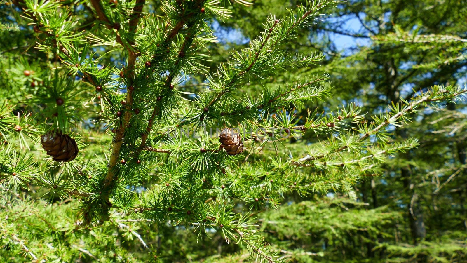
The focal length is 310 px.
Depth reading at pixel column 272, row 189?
35.7 cm
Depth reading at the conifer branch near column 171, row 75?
24.9 cm
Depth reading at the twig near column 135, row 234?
39.9 cm
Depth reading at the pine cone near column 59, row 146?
22.2 cm
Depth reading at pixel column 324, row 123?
28.5 cm
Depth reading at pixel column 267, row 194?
36.9 cm
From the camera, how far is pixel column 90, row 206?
30.3 cm
